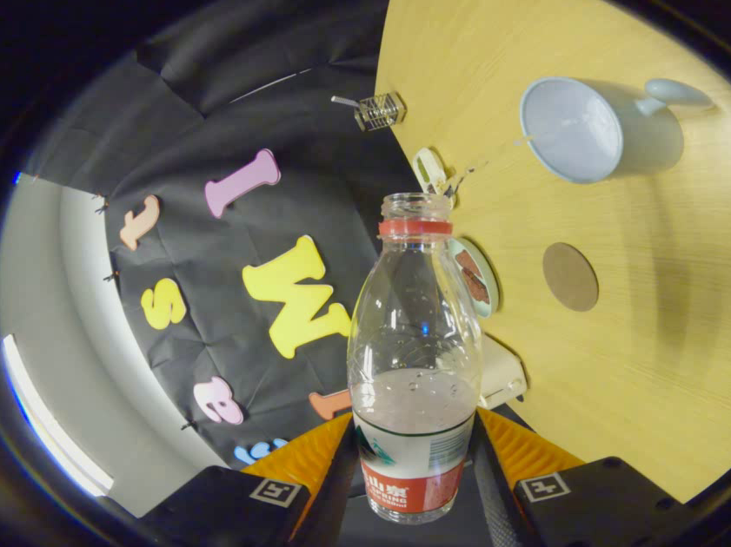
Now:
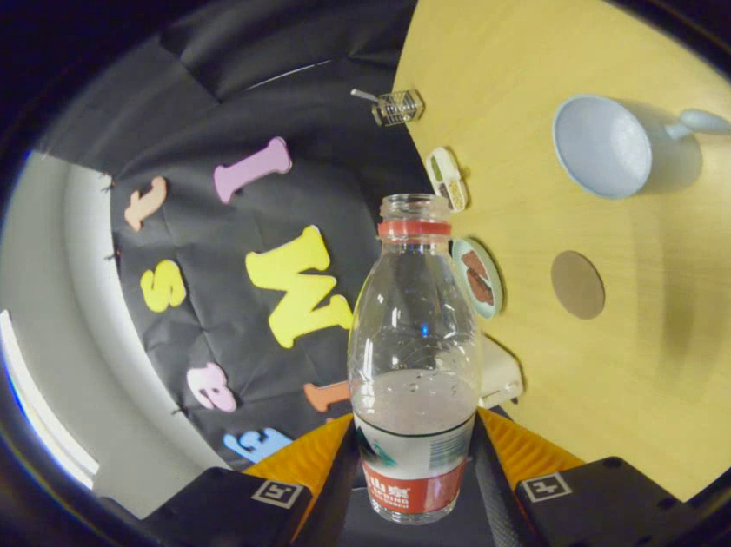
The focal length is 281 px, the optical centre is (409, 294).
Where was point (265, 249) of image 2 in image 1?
[261, 262]
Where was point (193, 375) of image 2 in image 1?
[199, 390]
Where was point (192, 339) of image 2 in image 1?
[195, 355]
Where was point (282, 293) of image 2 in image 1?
[280, 305]
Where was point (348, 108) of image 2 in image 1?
[331, 116]
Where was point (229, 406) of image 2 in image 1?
[237, 419]
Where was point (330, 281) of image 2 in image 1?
[327, 290]
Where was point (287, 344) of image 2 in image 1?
[288, 354]
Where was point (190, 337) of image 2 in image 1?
[194, 352]
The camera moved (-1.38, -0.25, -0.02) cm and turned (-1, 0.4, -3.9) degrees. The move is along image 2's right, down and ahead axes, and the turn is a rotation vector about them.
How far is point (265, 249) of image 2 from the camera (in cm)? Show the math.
In image 1: (261, 262)
Lens distortion: too large to triangulate
Estimated depth ≈ 76.9 cm
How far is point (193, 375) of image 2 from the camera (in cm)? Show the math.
In image 1: (199, 390)
Lens distortion: too large to triangulate
Estimated depth ≈ 76.0 cm
